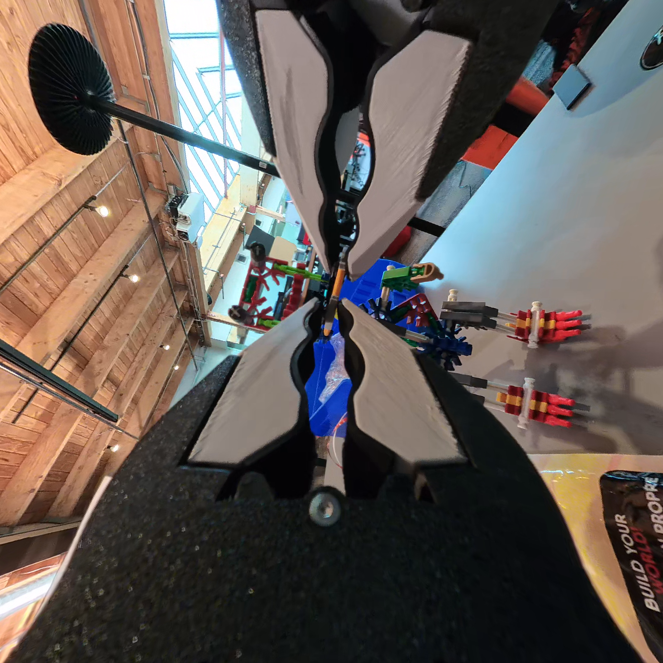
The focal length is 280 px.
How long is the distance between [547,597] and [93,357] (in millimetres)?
5505

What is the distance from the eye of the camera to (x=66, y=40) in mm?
984

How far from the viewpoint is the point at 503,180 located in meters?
0.297

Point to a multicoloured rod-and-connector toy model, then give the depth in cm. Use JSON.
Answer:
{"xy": [423, 319], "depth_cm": 19.9}

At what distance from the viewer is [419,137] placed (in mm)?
88

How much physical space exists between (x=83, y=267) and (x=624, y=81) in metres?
4.730

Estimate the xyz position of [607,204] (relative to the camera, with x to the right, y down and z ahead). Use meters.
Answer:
(0.184, -0.085, 0.185)

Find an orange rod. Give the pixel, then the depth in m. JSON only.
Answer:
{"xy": [338, 283], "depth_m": 0.146}

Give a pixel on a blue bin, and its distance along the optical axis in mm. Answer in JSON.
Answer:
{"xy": [330, 404], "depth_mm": 373}

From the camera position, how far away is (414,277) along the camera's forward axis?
6.48 inches

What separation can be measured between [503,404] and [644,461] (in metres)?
0.069

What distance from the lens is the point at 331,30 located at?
0.283 ft

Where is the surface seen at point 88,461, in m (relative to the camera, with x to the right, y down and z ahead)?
(-3.946, 2.115, 4.525)

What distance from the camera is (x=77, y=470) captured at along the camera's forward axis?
442.9 cm

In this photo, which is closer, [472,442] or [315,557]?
[315,557]

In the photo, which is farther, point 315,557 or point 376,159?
point 376,159

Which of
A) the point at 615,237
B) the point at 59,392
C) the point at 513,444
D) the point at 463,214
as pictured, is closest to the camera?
the point at 513,444

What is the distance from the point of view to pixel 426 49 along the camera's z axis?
0.073 m

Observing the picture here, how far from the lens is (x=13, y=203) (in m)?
2.322

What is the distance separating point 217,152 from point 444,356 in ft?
4.535
